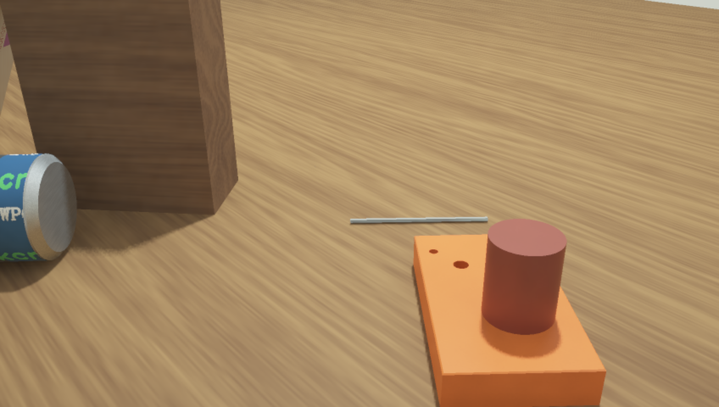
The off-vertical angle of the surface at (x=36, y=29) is 0°.
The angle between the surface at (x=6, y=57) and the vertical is 27°.
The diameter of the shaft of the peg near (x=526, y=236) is 29mm.
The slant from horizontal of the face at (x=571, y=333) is 0°.
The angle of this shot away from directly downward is 64°.
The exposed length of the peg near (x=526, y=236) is 35mm.
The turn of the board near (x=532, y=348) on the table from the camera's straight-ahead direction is 1°.
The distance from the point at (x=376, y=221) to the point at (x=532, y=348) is 140mm.
